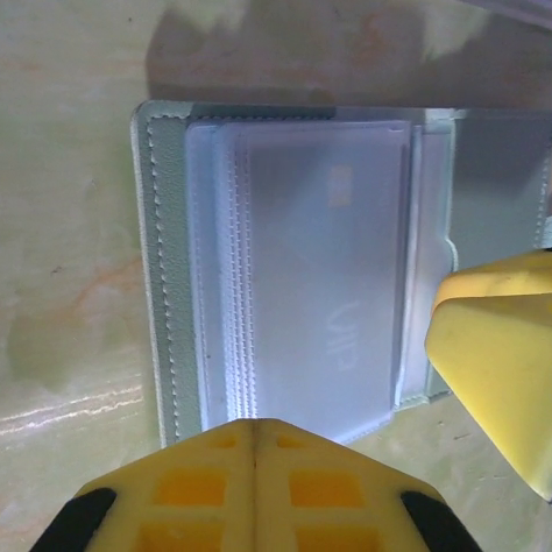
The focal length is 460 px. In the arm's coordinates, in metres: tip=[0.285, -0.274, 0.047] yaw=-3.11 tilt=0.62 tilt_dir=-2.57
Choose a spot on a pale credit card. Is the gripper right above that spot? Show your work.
Pale credit card: at (326, 274)
Going straight down, the gripper lands at: (210, 375)
Error right in the image ≈ 0.035 m
Error up in the image ≈ 0.023 m
Image right, in the arm's axes = (cos(yaw), sin(yaw)) = (cos(-3.11), sin(-3.11)) = (-1.000, -0.032)
Image up, in the arm's axes = (-sin(yaw), cos(yaw)) = (0.032, -1.000)
Move = error right × image right + error up × image up = 0.035 × (-1.000, -0.032) + 0.023 × (0.032, -1.000) = (-0.034, -0.024) m
Goal = tip + move = (0.285, -0.274) + (-0.034, -0.024) = (0.251, -0.298) m
Distance to move = √((-0.034)² + (-0.024)²) = 0.042 m
Lined up (within 0.02 m)? 0.042 ≥ 0.02, so no
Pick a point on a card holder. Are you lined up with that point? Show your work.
Card holder: at (163, 285)
Going straight down, the gripper lands at: (210, 375)
Error right in the image ≈ -0.010 m
Error up in the image ≈ 0.023 m
Image right, in the arm's axes = (cos(yaw), sin(yaw)) = (cos(-3.11), sin(-3.11)) = (-1.000, -0.032)
Image up, in the arm's axes = (-sin(yaw), cos(yaw)) = (0.032, -1.000)
Move = error right × image right + error up × image up = -0.010 × (-1.000, -0.032) + 0.023 × (0.032, -1.000) = (0.011, -0.023) m
Goal = tip + move = (0.285, -0.274) + (0.011, -0.023) = (0.296, -0.297) m
Distance to move = √(0.011² + (-0.023)²) = 0.025 m
Lined up (within 0.02 m)? 0.025 ≥ 0.02, so no
